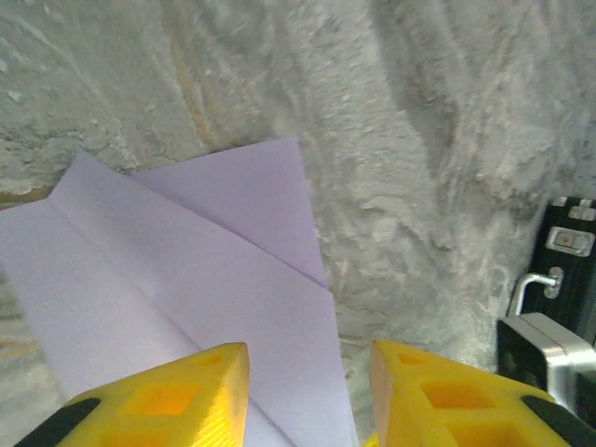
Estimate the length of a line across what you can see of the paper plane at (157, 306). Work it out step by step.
Real size ≈ 12.4 cm
Edge pixels: (26, 317), (329, 292)
Size in the image = √((329 − 26)² + (317 − 292)²) = 304 px
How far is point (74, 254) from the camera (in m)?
0.10
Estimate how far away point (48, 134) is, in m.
0.09
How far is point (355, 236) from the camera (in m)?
0.19
